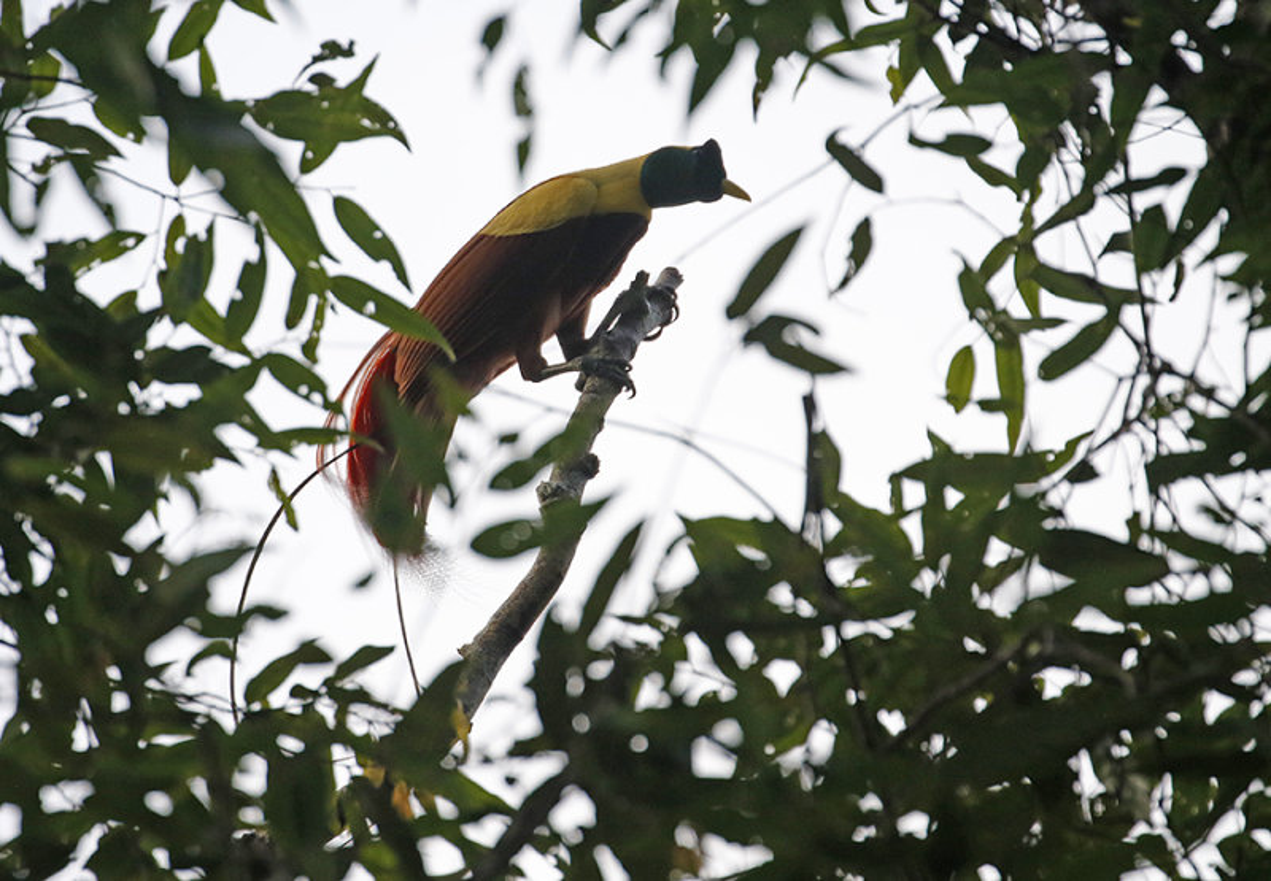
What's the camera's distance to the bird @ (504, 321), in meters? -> 1.250 meters
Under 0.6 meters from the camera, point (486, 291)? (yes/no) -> no
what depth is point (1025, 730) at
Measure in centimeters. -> 69.7 centimeters
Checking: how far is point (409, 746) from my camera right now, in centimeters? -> 69.2 centimeters
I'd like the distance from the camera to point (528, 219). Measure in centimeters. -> 125.3 centimeters
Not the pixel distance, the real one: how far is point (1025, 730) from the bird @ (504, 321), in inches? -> 24.6 inches
